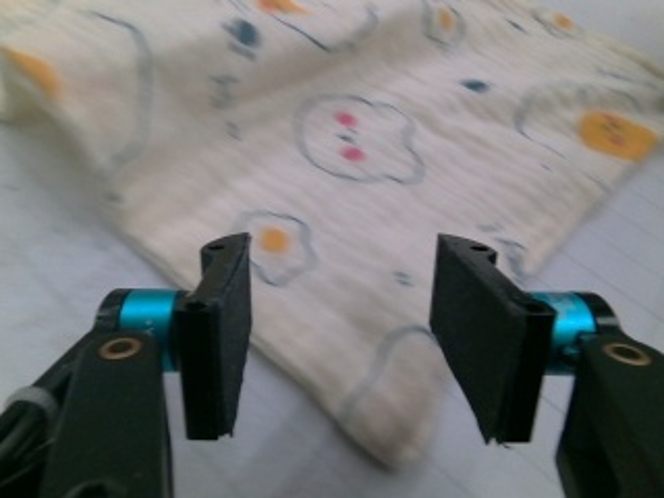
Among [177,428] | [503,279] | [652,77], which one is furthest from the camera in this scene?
[652,77]

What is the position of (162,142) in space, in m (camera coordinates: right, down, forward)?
(-0.063, -0.040, 0.162)

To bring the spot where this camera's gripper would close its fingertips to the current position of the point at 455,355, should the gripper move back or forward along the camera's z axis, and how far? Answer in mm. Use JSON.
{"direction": "back", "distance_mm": 20}

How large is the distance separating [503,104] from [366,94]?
0.07m

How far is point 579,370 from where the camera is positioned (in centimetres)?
7.0

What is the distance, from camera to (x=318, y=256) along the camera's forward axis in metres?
0.15

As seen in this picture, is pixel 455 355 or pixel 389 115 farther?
pixel 389 115

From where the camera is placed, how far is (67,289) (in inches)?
5.08

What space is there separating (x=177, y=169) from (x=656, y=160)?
224 mm

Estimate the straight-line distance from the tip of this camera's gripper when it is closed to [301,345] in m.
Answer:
0.03

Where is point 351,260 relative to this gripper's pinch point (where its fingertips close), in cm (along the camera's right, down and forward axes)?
(0.5, -0.4, 4.3)

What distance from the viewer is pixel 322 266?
153 millimetres

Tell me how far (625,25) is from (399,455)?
0.32 metres

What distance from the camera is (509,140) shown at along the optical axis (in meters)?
0.21

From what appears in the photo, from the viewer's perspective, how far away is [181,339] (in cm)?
7.0

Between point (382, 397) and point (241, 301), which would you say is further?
point (382, 397)

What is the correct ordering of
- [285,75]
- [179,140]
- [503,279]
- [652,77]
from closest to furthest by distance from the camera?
[503,279] → [179,140] → [285,75] → [652,77]

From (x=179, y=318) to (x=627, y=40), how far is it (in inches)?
13.41

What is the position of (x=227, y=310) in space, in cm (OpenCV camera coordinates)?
(-1.8, 1.0, 7.6)

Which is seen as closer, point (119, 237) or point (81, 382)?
point (81, 382)

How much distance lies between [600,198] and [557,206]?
0.03 meters

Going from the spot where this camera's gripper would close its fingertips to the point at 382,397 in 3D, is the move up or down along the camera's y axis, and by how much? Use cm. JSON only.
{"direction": "down", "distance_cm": 3.6}

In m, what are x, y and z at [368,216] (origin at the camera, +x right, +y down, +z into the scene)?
(0.013, -0.012, 0.170)

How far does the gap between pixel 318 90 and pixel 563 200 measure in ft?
0.38

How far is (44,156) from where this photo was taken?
15.3cm

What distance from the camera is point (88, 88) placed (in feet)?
0.47

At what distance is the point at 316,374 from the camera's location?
13.2 cm
